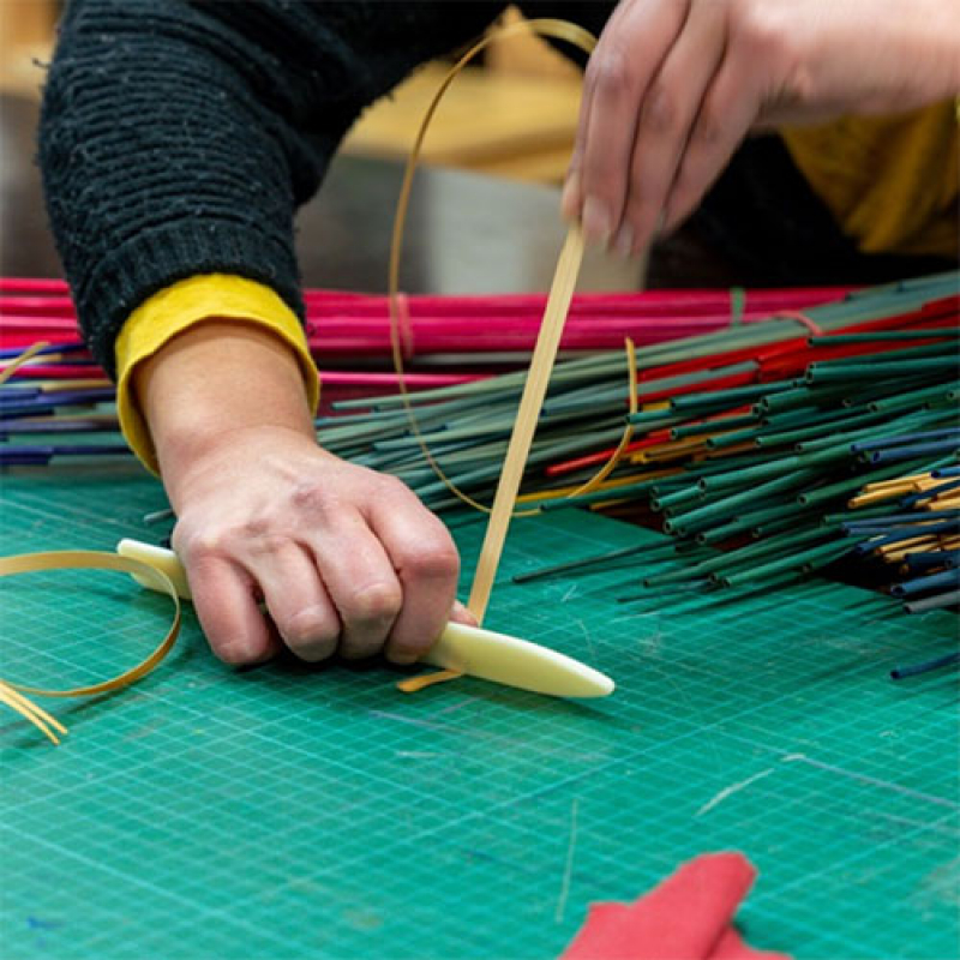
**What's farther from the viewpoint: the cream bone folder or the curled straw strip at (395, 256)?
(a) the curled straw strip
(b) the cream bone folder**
a

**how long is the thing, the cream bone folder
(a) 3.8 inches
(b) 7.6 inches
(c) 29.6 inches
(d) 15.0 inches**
b

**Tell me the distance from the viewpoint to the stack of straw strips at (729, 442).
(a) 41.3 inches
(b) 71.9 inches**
a

